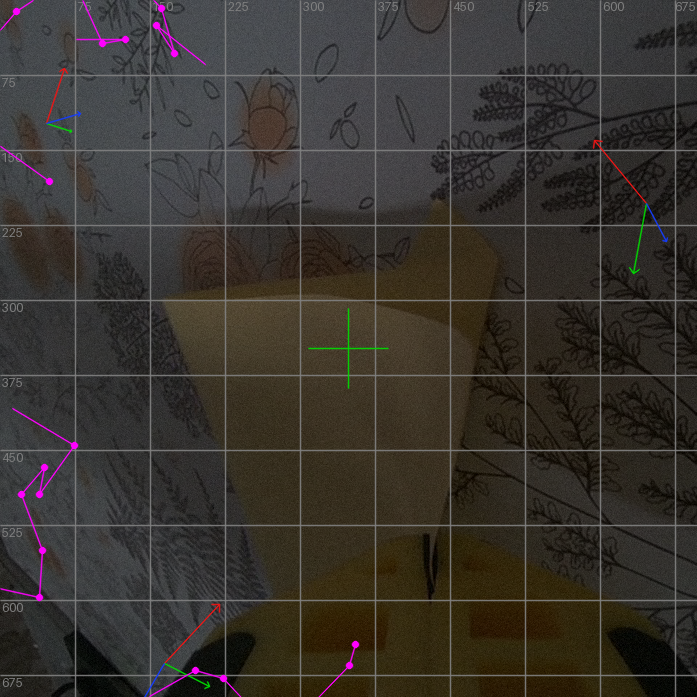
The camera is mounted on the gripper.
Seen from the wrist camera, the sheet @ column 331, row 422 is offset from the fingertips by 2.3 centimetres left.
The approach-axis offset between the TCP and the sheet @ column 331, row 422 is 5.1 centimetres.
